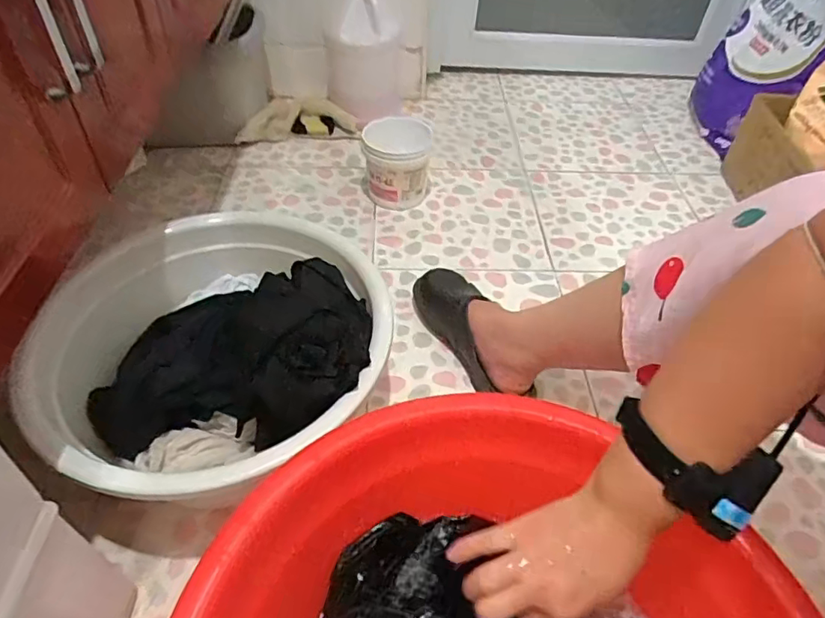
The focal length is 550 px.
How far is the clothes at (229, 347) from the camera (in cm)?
62.8
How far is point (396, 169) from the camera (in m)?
0.929
